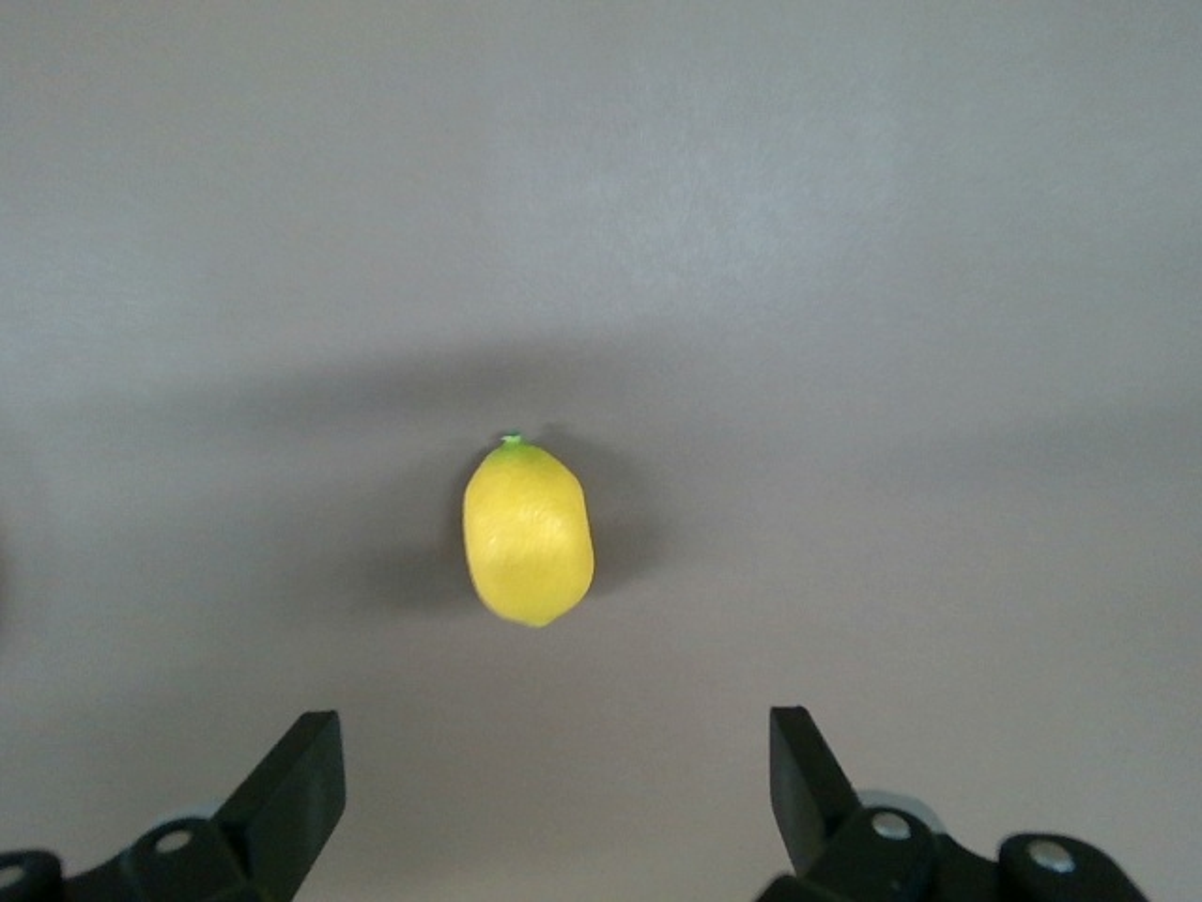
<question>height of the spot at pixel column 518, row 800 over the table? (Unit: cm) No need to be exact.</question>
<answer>0 centimeters</answer>
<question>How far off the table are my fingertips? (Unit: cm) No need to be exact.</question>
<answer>22 centimeters</answer>
